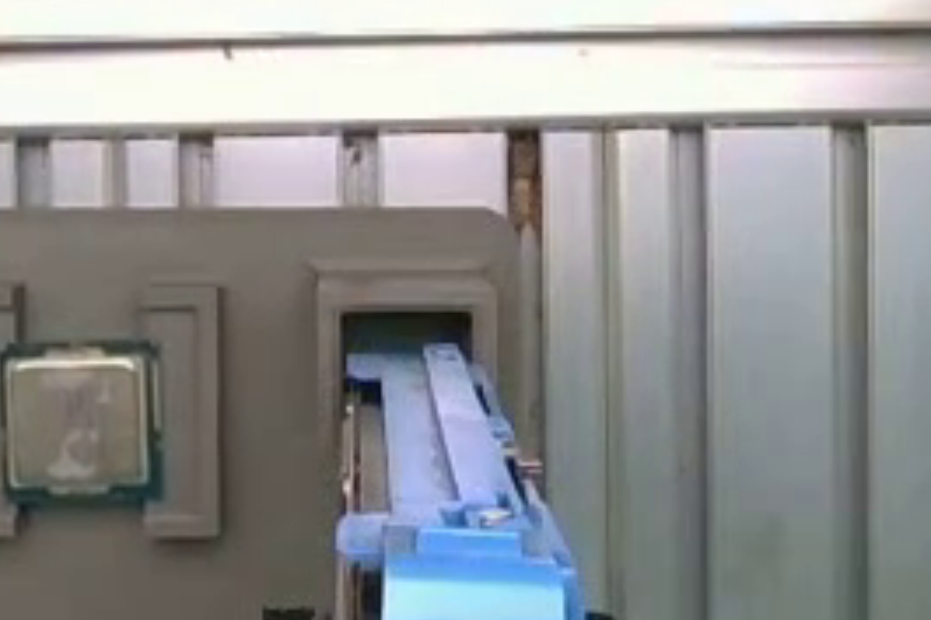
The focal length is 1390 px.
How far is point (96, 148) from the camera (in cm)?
33.7
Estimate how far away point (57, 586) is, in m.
0.331
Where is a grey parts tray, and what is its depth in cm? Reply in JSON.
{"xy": [250, 295], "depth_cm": 33.0}
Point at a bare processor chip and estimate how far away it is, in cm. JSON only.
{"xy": [85, 429], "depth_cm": 31.8}
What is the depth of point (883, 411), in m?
0.340
